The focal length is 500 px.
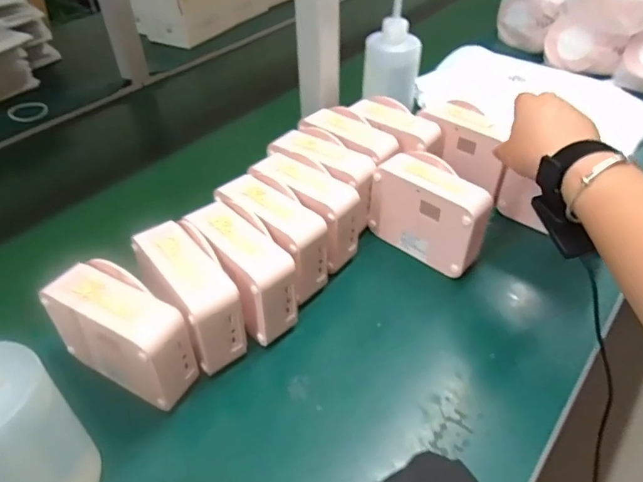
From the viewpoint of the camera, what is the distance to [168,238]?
1.505ft

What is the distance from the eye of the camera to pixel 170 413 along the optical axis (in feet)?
1.427

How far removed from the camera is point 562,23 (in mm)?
892

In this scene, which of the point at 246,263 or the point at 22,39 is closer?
the point at 246,263

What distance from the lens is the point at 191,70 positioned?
1048 millimetres

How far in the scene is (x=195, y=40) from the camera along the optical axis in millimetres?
1038

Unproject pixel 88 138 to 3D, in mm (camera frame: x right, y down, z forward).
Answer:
(-416, -183, 888)

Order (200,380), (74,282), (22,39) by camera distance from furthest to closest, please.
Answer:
(22,39) > (200,380) > (74,282)

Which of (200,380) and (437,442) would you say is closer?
(437,442)

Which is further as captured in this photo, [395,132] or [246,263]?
[395,132]

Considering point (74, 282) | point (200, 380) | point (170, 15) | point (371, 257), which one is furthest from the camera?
point (170, 15)

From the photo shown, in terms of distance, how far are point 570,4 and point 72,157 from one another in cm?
91.2

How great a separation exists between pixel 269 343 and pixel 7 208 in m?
0.558

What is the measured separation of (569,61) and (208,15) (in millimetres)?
714

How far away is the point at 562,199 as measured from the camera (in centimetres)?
41.4

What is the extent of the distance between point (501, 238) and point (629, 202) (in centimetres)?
25.0

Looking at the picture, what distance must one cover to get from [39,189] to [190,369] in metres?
0.563

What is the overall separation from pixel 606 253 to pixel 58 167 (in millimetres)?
828

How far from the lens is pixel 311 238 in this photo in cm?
47.5

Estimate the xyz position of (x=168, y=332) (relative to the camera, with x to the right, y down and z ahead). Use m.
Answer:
(-0.124, 0.075, 0.404)

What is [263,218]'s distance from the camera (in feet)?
1.565

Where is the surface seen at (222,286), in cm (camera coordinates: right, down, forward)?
(-8.4, 3.8, 42.1)

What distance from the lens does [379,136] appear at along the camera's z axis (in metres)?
0.589
